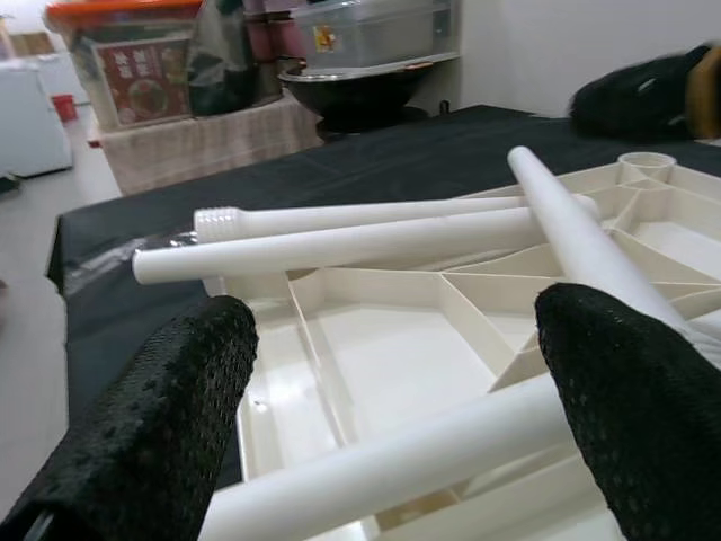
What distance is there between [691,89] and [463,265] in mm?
512

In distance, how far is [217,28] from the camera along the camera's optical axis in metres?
1.08

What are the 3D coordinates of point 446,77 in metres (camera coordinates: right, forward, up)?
(0.182, 1.025, 0.428)

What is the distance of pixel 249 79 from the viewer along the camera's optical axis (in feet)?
3.83

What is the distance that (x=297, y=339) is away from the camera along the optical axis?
317mm

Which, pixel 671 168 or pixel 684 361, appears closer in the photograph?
pixel 684 361

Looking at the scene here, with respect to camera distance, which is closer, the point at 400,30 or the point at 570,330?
the point at 570,330

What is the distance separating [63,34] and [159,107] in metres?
0.22

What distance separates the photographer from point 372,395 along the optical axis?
0.901ft

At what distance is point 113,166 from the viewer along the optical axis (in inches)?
40.89

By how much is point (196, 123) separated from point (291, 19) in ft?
1.11

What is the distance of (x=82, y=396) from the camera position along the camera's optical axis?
11.98 inches

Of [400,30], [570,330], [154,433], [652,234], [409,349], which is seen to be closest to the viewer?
[154,433]

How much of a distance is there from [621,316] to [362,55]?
92.8 centimetres

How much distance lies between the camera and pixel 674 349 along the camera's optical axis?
6.8 cm

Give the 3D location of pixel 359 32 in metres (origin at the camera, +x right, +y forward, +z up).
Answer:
(-0.010, 0.878, 0.454)

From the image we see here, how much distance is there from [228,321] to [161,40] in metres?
1.14

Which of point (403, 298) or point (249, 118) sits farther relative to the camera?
point (249, 118)

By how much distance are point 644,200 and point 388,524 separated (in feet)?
1.33

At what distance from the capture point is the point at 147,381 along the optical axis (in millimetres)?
66

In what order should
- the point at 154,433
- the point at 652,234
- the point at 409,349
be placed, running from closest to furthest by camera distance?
the point at 154,433
the point at 409,349
the point at 652,234

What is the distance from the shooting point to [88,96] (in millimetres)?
1016

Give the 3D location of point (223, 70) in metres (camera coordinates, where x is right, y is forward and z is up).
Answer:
(-0.342, 1.101, 0.477)
